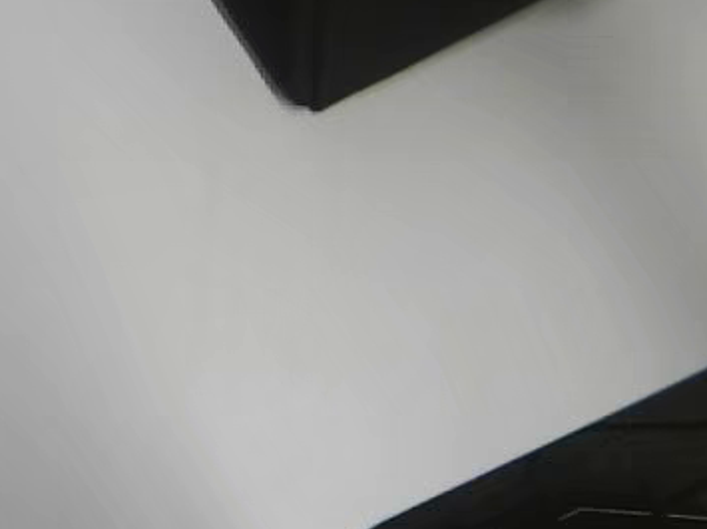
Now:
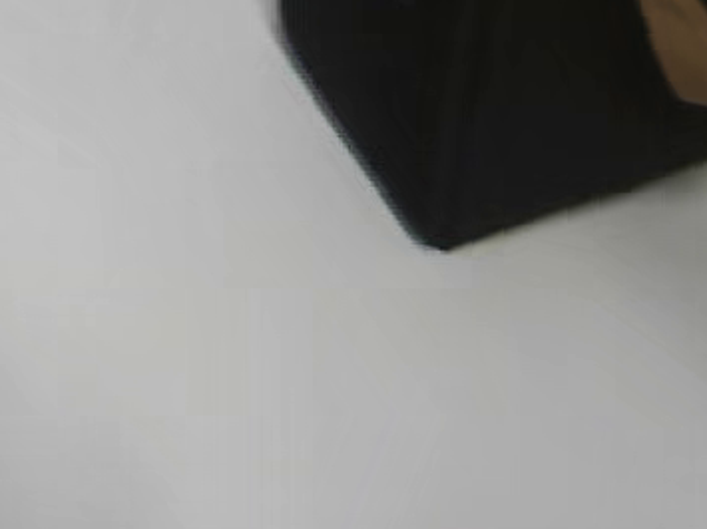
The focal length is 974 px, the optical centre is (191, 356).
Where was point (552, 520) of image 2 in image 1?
[426, 415]
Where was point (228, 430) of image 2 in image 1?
[88, 357]
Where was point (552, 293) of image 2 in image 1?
[429, 148]
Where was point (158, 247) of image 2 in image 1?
out of view
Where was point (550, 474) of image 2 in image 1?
[425, 365]
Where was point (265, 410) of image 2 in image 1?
[127, 329]
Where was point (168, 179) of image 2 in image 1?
out of view
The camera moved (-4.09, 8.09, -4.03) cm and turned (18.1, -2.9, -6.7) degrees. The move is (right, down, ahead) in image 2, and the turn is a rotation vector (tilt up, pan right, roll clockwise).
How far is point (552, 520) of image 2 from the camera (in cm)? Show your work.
Same point in image 1: (426, 415)
Lens distortion: small
With the camera's turn undone = (426, 415) rotated by (-18.1, 2.9, 6.7) degrees = (471, 778)
Disparity in y = 778 - 520 = 258 px
Pixels from centre = 778 - 356 = 422 px
Depth = (focal length × move down - pixels from centre × move ahead) / disparity = (974 × 8.09 - 422 × (-4.03)) / 258 = (7879.66 - (-1700.66)) / 258 = 9580.32 / 258 = 37.1 cm
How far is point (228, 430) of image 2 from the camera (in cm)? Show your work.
Same point in image 1: (88, 357)
Lens distortion: small
With the camera's turn undone = (88, 357) rotated by (-18.1, 2.9, 6.7) degrees = (116, 664)
Disparity in y = 664 - 430 = 234 px
Pixels from centre = 664 - 356 = 308 px
Depth = (focal length × move down - pixels from centre × move ahead) / disparity = (974 × 8.09 - 308 × (-4.03)) / 234 = (7879.66 - (-1241.24)) / 234 = 9120.9 / 234 = 39.0 cm
